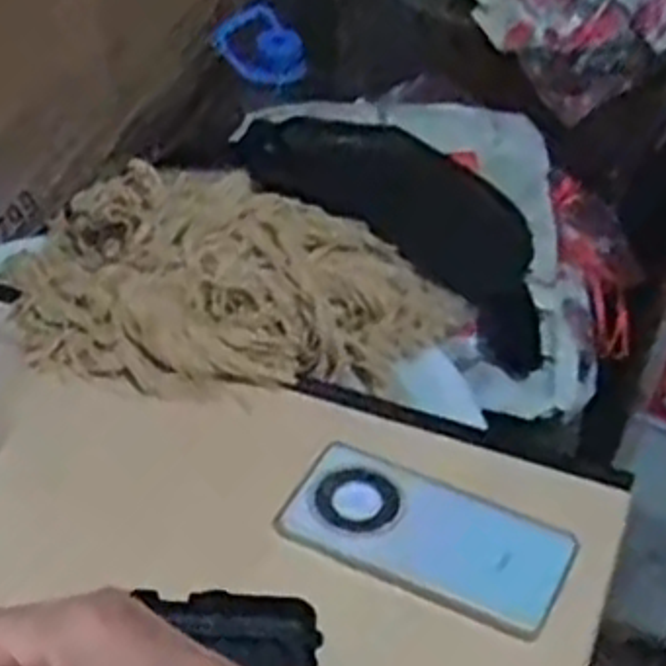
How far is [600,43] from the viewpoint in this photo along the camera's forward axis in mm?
1297

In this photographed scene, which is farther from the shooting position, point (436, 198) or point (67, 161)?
point (67, 161)

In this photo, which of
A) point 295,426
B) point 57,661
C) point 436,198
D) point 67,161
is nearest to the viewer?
point 57,661

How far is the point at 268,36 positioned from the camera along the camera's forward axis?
143.6 centimetres

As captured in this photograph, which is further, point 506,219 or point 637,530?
point 637,530

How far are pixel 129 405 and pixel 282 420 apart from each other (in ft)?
0.329

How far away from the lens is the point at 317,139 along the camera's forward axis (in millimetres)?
1126

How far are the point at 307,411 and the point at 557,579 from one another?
19.6 centimetres

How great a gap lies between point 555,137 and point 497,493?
0.693 m

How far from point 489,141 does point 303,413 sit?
578mm

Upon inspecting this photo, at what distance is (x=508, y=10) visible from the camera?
1306mm

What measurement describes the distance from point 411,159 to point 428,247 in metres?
0.086

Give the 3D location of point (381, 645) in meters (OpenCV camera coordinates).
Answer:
(0.030, 0.194, 0.724)

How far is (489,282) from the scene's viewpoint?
106.5 cm

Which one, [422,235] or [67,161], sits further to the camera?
[67,161]

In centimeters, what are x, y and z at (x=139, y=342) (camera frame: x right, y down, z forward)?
(-12.5, 0.6, 76.3)

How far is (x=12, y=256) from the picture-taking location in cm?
89.0

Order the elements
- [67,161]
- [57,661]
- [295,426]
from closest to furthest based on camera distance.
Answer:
[57,661], [295,426], [67,161]

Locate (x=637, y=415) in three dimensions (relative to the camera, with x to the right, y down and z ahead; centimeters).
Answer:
(33.3, 9.0, 128.3)

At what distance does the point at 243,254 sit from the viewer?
2.594ft

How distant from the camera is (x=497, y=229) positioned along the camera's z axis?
1.083 meters

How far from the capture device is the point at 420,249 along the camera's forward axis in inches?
43.63

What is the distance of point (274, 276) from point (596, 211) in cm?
53.4
